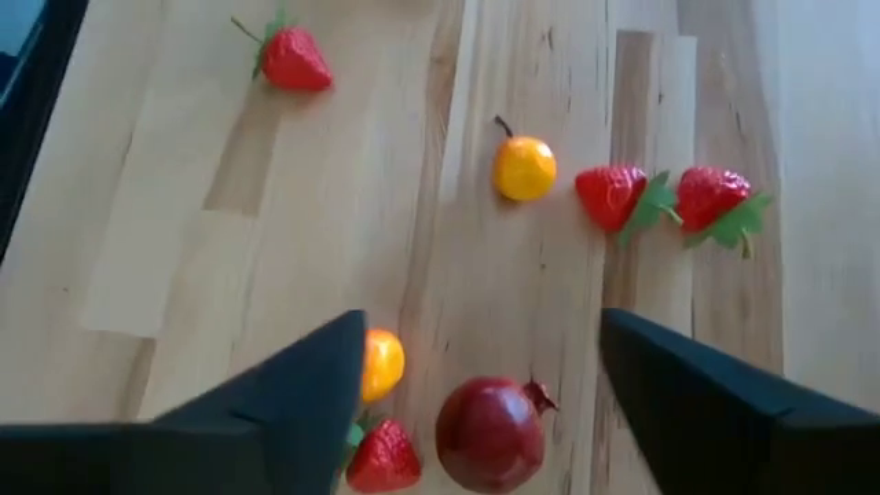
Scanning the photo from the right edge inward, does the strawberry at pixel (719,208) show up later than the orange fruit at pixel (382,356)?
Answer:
no
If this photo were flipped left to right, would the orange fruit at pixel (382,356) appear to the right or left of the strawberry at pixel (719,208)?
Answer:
right
